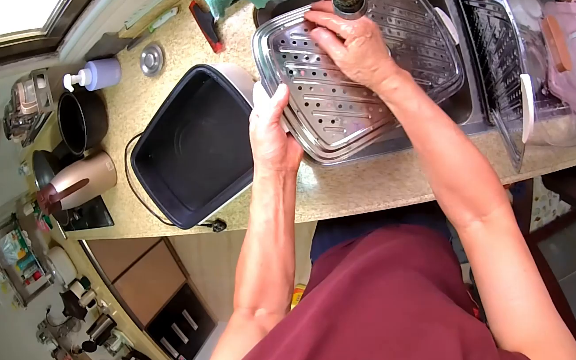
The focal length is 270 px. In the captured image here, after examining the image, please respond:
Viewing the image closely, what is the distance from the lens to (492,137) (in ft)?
1.359

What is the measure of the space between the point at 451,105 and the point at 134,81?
2.660 ft

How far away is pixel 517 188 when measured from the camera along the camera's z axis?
3.597ft

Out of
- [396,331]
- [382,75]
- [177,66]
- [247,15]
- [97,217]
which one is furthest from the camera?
[97,217]

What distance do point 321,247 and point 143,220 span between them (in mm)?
603

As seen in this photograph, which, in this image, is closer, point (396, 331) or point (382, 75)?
point (396, 331)

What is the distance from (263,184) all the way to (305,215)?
10.63 inches

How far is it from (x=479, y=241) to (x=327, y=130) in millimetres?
248

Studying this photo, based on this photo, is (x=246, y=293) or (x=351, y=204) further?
(x=351, y=204)

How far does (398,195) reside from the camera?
523 millimetres

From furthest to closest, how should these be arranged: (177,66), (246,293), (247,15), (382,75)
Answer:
(177,66), (247,15), (246,293), (382,75)

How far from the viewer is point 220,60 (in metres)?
0.526

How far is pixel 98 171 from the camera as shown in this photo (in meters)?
0.722

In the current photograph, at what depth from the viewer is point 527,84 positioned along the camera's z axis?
7.02 inches

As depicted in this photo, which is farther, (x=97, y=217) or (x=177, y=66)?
(x=97, y=217)

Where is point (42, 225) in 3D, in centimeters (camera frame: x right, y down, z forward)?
(-174.7, 33.9, 132.9)

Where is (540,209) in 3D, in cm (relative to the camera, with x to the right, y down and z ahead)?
(140.4, 18.0, 102.3)

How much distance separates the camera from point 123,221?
0.886 meters

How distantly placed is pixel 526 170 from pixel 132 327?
2.277 metres

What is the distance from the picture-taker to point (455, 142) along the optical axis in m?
0.279

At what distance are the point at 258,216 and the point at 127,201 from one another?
2.241ft

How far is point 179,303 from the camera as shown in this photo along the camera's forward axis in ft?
6.504

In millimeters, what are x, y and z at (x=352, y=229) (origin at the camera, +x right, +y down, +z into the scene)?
(153, 118, 635)
